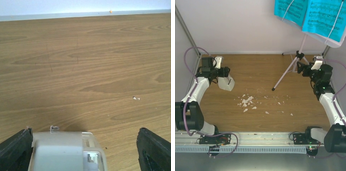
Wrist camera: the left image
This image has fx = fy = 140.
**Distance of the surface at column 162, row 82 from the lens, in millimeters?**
Around 348 mm.

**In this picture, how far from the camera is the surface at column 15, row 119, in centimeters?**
Around 25.4 cm.

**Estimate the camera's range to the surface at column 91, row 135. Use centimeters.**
Around 26.2 cm.

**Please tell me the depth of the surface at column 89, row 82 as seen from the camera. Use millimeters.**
Around 312 mm.

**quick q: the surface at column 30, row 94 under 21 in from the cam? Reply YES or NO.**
YES.

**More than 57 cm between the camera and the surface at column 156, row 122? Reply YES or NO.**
NO.

